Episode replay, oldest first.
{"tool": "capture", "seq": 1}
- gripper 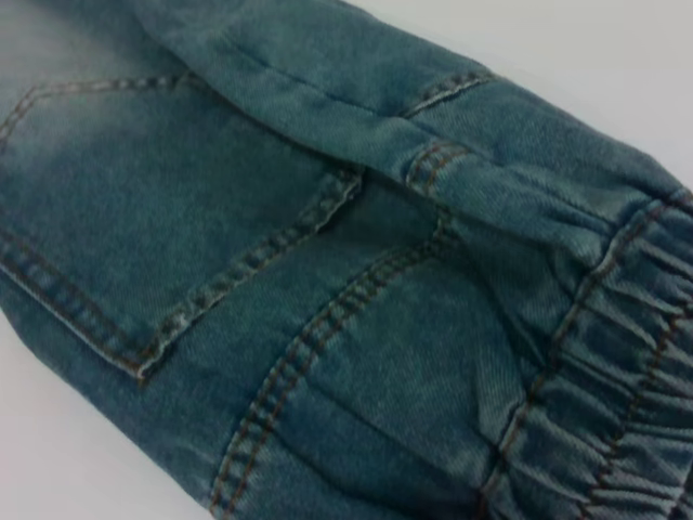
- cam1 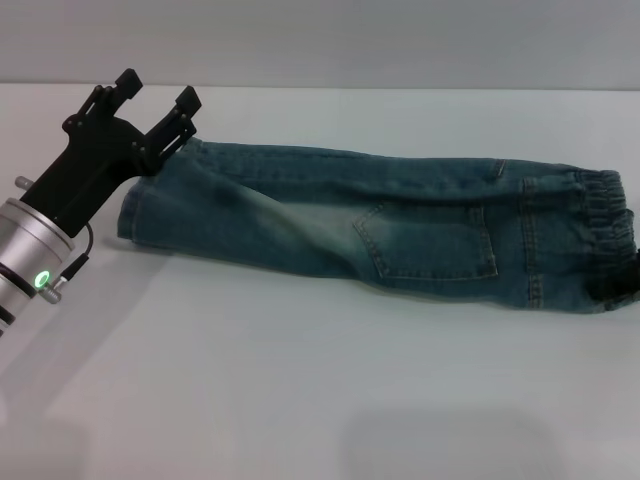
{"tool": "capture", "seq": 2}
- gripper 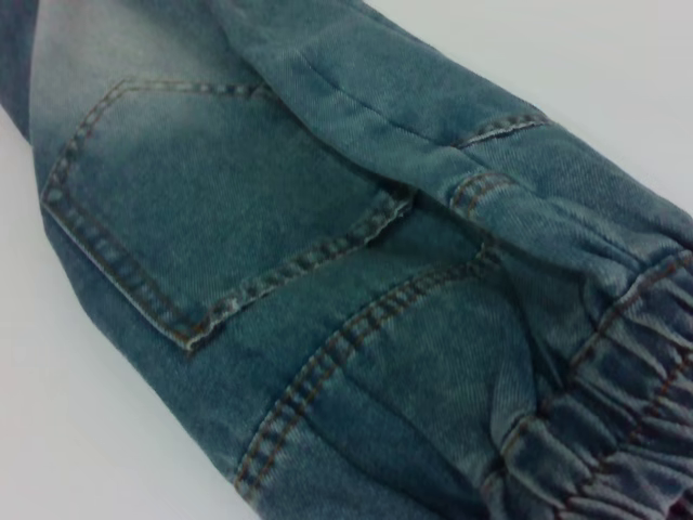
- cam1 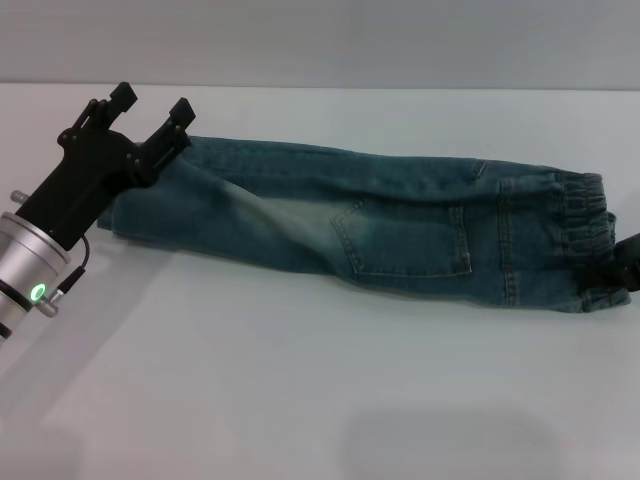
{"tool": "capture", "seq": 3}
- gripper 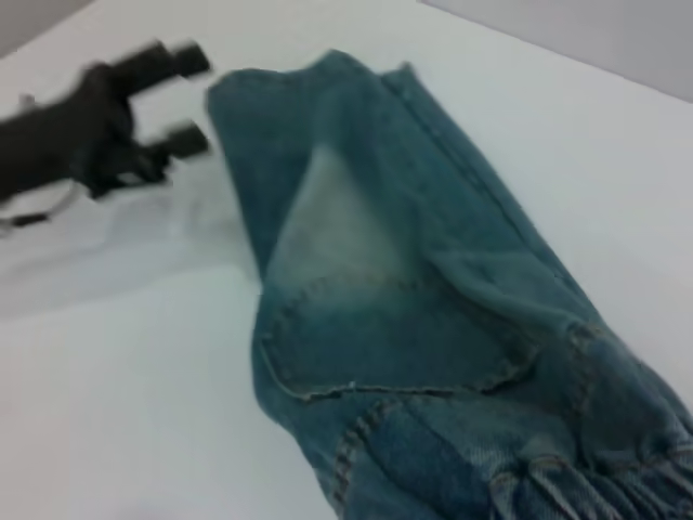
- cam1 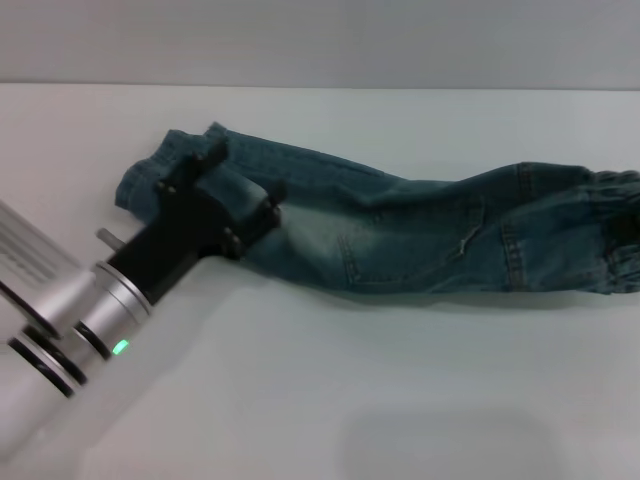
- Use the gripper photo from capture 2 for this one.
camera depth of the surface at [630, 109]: 298 millimeters.
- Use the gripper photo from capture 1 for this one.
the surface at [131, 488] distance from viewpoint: 236 millimeters.
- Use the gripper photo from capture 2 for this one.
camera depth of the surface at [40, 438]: 257 millimeters.
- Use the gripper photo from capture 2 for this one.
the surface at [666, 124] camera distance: 291 millimeters.
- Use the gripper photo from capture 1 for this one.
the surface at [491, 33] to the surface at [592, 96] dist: 57 millimeters.
